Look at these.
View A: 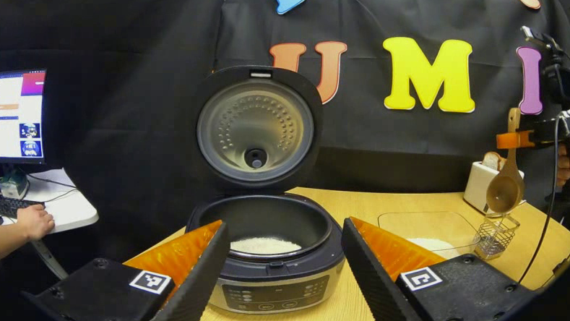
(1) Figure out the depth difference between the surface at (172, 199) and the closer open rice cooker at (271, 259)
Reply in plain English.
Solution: The surface at (172, 199) is more remote from the camera than the open rice cooker at (271, 259) by 67.4 cm.
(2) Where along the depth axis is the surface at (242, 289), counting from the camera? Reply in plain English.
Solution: The surface at (242, 289) has a depth from the camera of 20.2 cm.
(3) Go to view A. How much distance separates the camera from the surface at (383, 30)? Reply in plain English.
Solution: In camera coordinates, the surface at (383, 30) has a depth of 62.9 cm.
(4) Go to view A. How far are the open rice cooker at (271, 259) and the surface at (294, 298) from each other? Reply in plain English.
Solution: The real-world distance between the open rice cooker at (271, 259) and the surface at (294, 298) is approximately 6.4 cm.
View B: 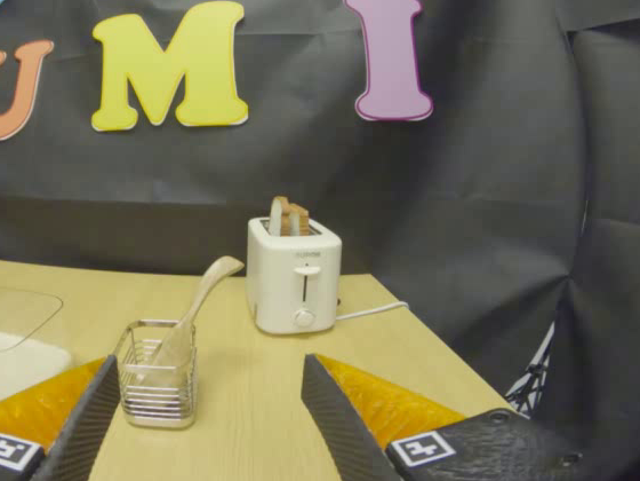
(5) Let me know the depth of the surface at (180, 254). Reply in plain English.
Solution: The surface at (180, 254) lies at roughly 74.0 cm from the camera.
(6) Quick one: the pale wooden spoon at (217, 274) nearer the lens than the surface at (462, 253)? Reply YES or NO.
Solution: YES
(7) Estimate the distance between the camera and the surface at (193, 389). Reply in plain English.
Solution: The surface at (193, 389) appears at a camera distance of 33.5 cm.
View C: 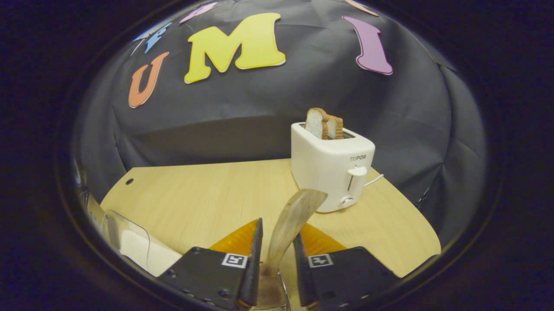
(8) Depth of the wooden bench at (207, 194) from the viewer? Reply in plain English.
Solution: The wooden bench at (207, 194) lies at roughly 33.0 cm from the camera.
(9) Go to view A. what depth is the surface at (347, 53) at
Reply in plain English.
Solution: The surface at (347, 53) appears at a camera distance of 71.4 cm.
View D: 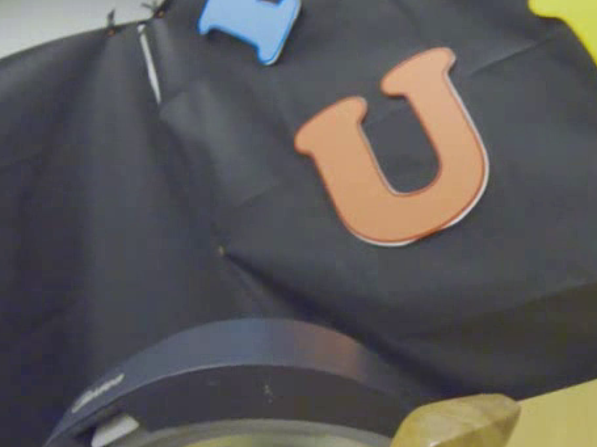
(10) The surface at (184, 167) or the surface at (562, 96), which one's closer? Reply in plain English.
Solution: Of the surface at (562, 96) and the surface at (184, 167), the shallower in depth is the surface at (562, 96).
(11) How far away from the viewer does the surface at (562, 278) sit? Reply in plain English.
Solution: The distance between the lens and the surface at (562, 278) is 50.5 cm.
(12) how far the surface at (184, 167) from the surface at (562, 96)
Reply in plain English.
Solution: In the real scene, the surface at (184, 167) and the surface at (562, 96) are separated by 70.8 cm, point to point.
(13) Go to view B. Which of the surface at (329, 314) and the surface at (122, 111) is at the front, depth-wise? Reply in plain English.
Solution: Looking at the surface at (329, 314) and the surface at (122, 111), what sits nearer the lens is the surface at (329, 314).
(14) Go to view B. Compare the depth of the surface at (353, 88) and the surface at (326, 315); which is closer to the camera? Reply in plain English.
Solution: Comparing how far the surface at (353, 88) and the surface at (326, 315) are from the camera, the nearer is the surface at (326, 315).
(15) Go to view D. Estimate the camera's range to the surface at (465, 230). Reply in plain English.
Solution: The surface at (465, 230) has a depth from the camera of 59.1 cm.
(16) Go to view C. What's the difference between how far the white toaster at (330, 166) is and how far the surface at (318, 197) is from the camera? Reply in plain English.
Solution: Relative to the camera, the white toaster at (330, 166) is deeper than the surface at (318, 197) by 10.7 cm.
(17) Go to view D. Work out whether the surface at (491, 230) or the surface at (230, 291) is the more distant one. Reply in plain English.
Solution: Between the surface at (491, 230) and the surface at (230, 291), the more distant from the lens is the surface at (230, 291).
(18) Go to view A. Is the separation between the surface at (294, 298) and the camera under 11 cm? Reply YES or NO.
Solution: NO
